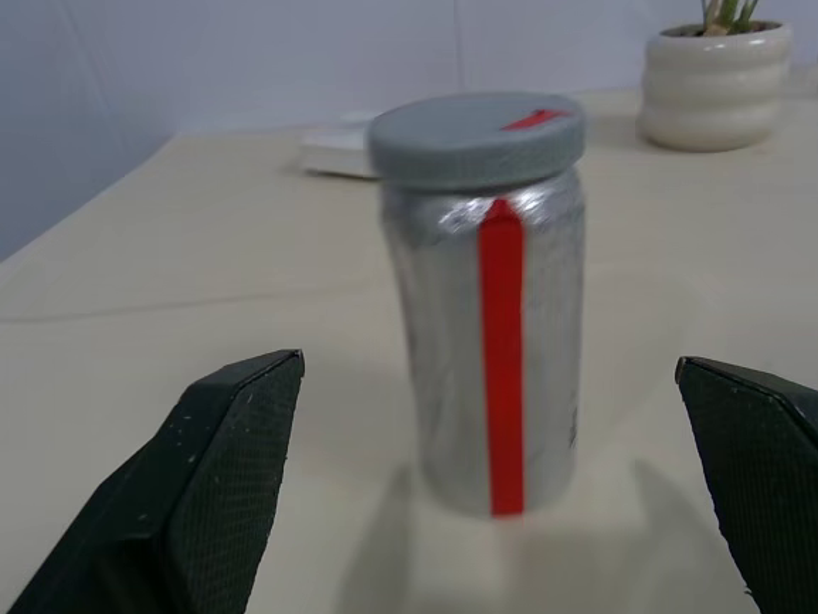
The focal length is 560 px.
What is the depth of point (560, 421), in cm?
15.6
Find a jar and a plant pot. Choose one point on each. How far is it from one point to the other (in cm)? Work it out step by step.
Jar: pixel (489, 365), depth ≈ 13.5 cm
Plant pot: pixel (712, 84), depth ≈ 41.8 cm
Offset across the image ≈ 27.3 cm
Depth offset = 41.8 - 13.5 = 28.3 cm
Straight-line distance = sqrt(offset across the image^2 + depth offset^2) = sqrt(27.3^2 + 28.3^2) = 39.3 cm
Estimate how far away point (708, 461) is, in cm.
9.1
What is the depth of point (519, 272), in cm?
12.2
